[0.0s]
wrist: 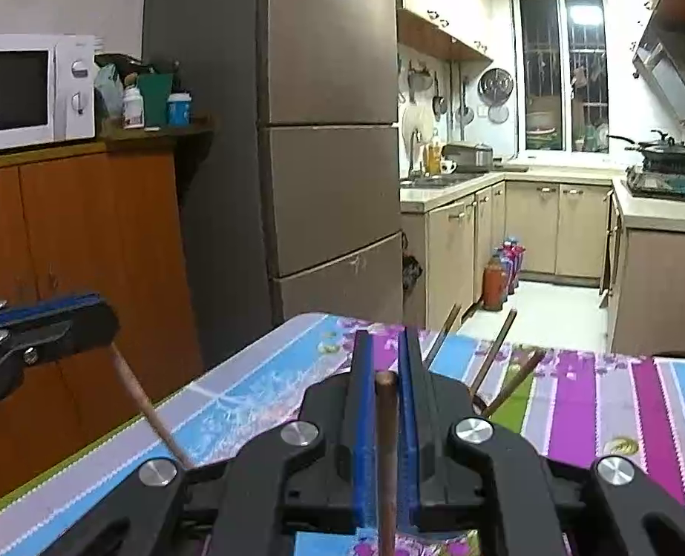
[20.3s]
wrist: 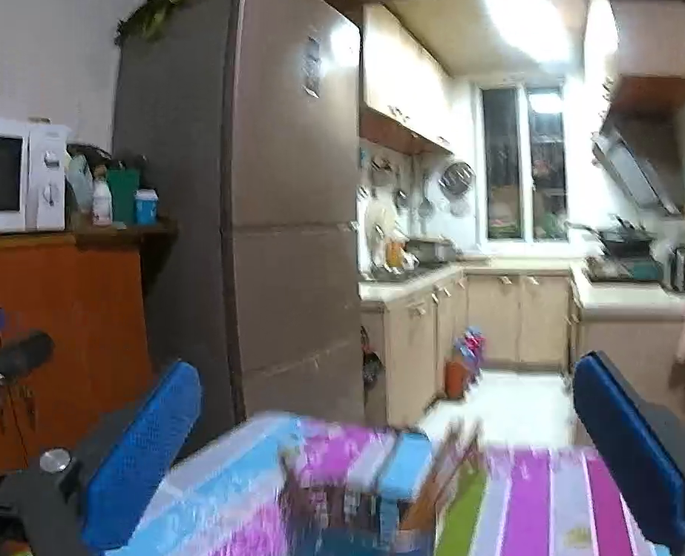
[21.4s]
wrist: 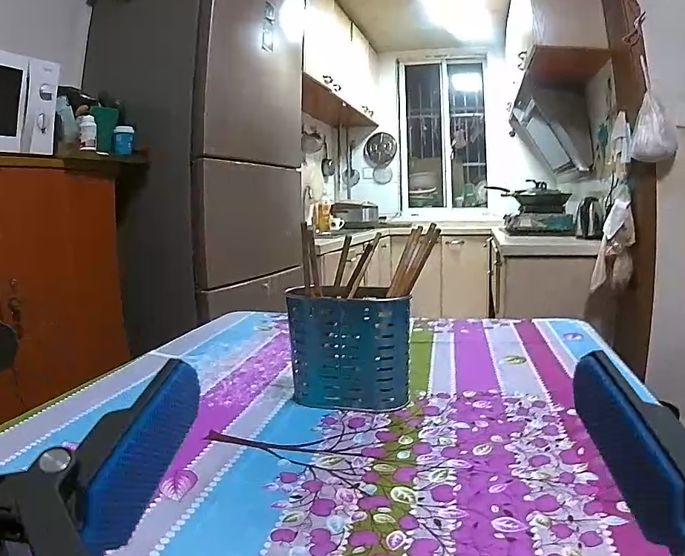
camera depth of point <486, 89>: 354.6 cm
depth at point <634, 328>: 153.6 cm
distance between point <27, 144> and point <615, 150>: 192.6 cm
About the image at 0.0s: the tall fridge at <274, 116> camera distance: 95.0 cm
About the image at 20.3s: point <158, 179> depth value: 116.3 cm
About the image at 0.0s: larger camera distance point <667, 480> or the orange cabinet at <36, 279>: the orange cabinet at <36, 279>
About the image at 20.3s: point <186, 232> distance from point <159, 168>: 21.6 cm
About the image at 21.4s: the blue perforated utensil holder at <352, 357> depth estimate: 52.8 cm
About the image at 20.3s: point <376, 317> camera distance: 193.4 cm
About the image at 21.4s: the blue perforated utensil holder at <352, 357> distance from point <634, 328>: 152.3 cm
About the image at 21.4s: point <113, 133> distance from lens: 108.1 cm
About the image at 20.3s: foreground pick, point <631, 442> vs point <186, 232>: point <631, 442>
